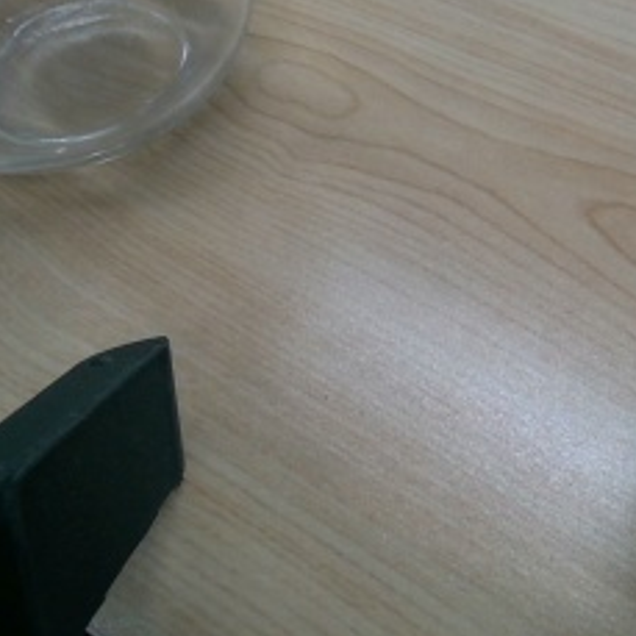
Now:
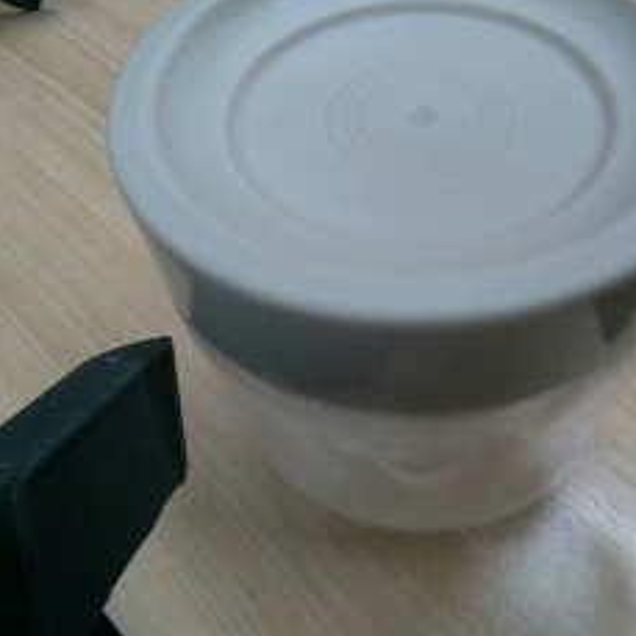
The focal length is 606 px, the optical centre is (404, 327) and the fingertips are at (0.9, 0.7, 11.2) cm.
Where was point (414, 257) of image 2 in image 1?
out of view
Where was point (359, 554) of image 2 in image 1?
[11, 233]
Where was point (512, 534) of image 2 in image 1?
[181, 193]
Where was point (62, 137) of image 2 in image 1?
out of view
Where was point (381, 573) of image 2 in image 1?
[35, 246]
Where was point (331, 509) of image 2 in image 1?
out of view
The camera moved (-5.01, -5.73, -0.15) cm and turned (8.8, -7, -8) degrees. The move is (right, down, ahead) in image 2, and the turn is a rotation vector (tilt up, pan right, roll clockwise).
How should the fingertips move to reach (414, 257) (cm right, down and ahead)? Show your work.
Match in image 1: out of view, so can't triangulate
Depth ≈ 7.9 cm
Right of the camera = (x - centre x) × depth / focal length = (414 - 404) × 7.9 / 606 = 0.1 cm
Down from the camera = (y - centre y) × depth / focal length = (257 - 327) × 7.9 / 606 = -0.9 cm
Offset = (right, down, depth) - fingertips = (0.1, -0.9, 7.9) - (0.9, 0.7, 11.2) = (-0.8, -1.6, -3.3) cm
Is that point where the fingertips would close? no
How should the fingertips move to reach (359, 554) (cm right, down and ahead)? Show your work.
Match in image 1: (11, 233)
Lens distortion: small
With the camera's turn undone = (11, 233) rotated by (-8.8, 7, 8) degrees = (123, 285)
Disparity in y = 285 - 554 = -269 px
Pixels from centre = 285 - 327 = -42 px
Depth = (focal length × move down - pixels from centre × move ahead) / disparity = (606 × (-5.73) - (-42) × (-0.15)) / (-269) = (-3472.38 - 6.3) / (-269) = -3478.68 / (-269) = 12.9 cm
Right of the camera = (x - centre x) × depth / focal length = (359 - 404) × 12.9 / 606 = -1.0 cm
Down from the camera = (y - centre y) × depth / focal length = (554 - 327) × 12.9 / 606 = 4.8 cm
Offset = (right, down, depth) - fingertips = (-1.0, 4.8, 12.9) - (0.9, 0.7, 11.2) = (-1.9, 4.1, 1.7) cm
Is that point where the fingertips would close? no
